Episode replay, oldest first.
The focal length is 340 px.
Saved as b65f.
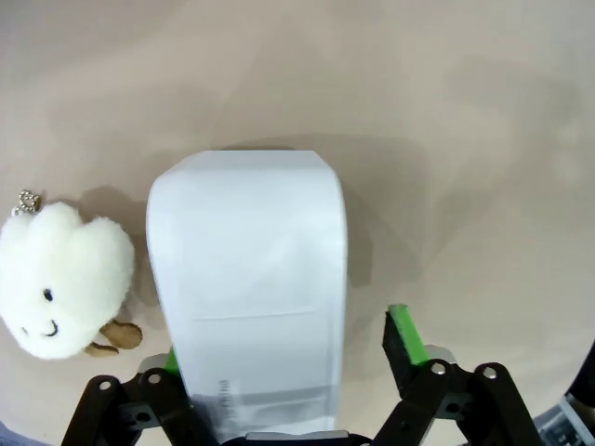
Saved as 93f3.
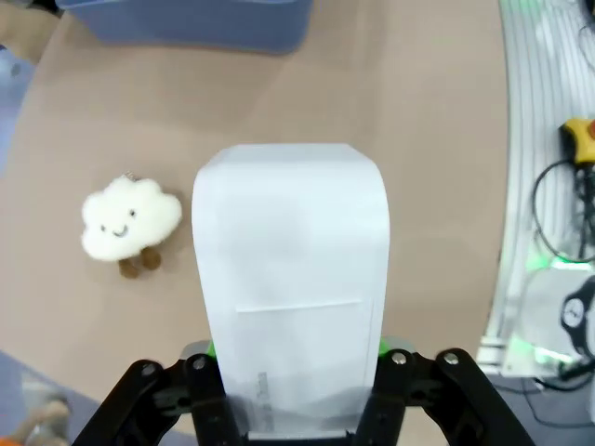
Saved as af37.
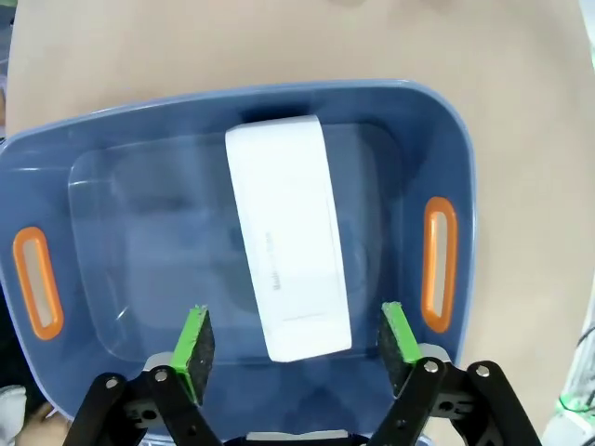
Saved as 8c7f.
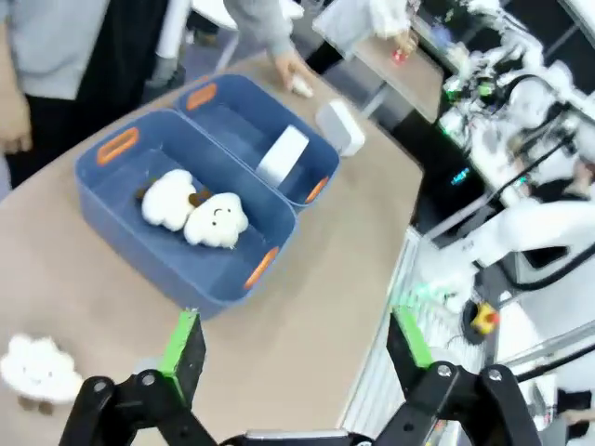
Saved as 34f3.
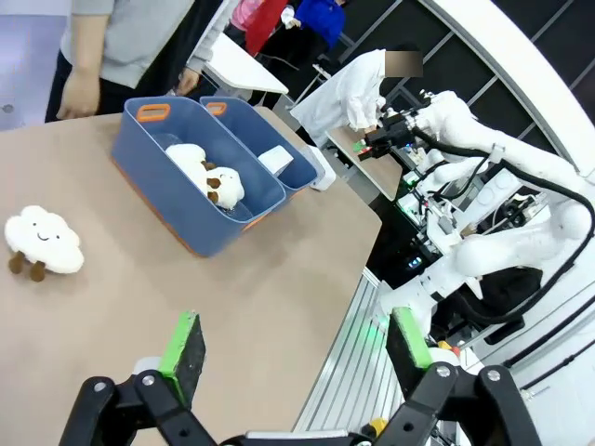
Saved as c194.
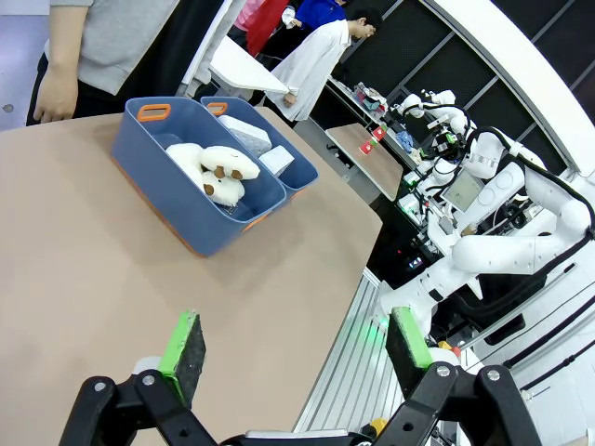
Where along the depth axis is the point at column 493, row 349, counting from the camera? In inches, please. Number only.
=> 94.0
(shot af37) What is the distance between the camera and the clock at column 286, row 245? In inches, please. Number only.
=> 6.5
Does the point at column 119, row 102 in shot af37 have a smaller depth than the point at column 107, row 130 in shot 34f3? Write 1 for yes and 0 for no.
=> 1
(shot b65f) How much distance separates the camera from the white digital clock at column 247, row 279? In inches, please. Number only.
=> 3.1
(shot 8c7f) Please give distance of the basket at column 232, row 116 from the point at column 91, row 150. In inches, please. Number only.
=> 13.3
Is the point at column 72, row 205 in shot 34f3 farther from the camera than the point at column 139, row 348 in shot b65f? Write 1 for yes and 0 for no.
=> 1
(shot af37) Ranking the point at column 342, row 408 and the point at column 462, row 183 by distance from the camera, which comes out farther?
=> point at column 342, row 408
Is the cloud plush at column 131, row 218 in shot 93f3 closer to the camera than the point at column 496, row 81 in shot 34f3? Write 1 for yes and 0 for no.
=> 1
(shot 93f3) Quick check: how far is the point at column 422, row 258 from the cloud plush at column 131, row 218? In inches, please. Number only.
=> 10.6
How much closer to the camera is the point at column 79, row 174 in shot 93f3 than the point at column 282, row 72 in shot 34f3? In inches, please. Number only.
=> 146.3
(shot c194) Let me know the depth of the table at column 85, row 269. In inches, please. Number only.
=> 13.4
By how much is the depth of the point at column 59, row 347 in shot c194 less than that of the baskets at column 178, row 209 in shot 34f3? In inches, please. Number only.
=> 7.6
